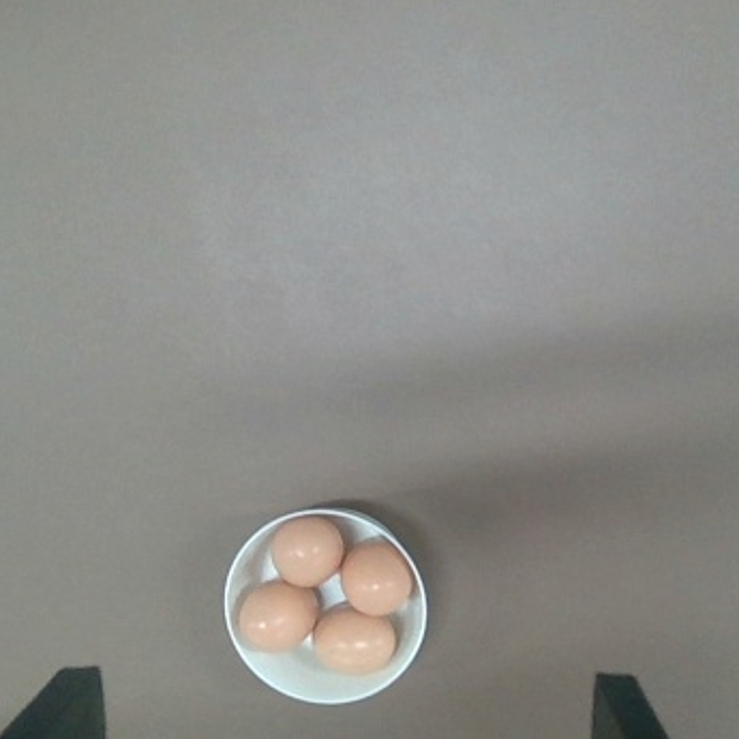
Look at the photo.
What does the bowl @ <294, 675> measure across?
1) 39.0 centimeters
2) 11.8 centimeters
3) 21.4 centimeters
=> 2
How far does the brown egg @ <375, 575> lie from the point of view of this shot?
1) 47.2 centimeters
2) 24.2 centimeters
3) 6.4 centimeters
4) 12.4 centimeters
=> 1
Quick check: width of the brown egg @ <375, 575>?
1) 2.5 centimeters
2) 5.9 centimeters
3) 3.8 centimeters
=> 3
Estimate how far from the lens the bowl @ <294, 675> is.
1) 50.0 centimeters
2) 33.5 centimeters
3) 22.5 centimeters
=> 1
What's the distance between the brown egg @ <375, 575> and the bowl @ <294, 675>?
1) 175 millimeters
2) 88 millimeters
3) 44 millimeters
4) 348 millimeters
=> 2
